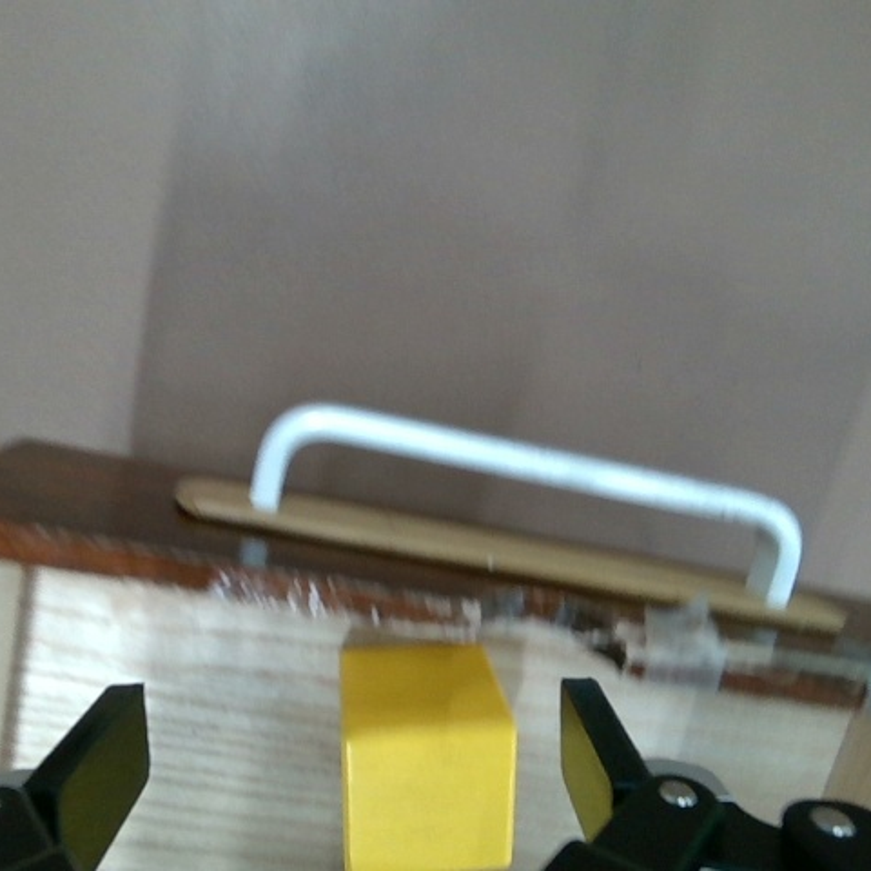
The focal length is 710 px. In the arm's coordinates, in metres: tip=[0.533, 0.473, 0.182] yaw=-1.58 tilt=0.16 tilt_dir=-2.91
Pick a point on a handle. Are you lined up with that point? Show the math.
Handle: at (527, 465)
Going straight down, the gripper lands at: (358, 457)
Gap right in the image ≈ 0.051 m
Gap up in the image ≈ 0.038 m
Image right, in the arm's axes = (cos(yaw), sin(yaw)) = (cos(-1.58), sin(-1.58)) = (-0.009, -1.000)
Image up, in the arm's axes = (-sin(yaw), cos(yaw)) = (1.000, -0.009)
Move = gap right · image right + gap up · image up = 0.051 · (-0.009, -1.000) + 0.038 · (1.000, -0.009) = (0.038, -0.051) m
New position = tip + move = (0.533, 0.473) + (0.038, -0.051) = (0.571, 0.422) m
Length of the move = √(0.038² + (-0.051)²) = 0.064 m
Lined up (within 0.02 m)? 0.064 ≥ 0.02, so no
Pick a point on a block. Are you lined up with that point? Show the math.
Block: at (427, 755)
Going straight down, the gripper lands at: (358, 457)
Gap right in the image ≈ 0.019 m
Gap up in the image ≈ -0.038 m
Image right, in the arm's axes = (cos(yaw), sin(yaw)) = (cos(-1.58), sin(-1.58)) = (-0.009, -1.000)
Image up, in the arm's axes = (-sin(yaw), cos(yaw)) = (1.000, -0.009)
Move = gap right · image right + gap up · image up = 0.019 · (-0.009, -1.000) + (-0.038) · (1.000, -0.009) = (-0.038, -0.019) m
New position = tip + move = (0.533, 0.473) + (-0.038, -0.019) = (0.495, 0.454) m
Length of the move = √((-0.038)² + (-0.019)²) = 0.042 m
Lined up (within 0.02 m)? 0.042 ≥ 0.02, so no
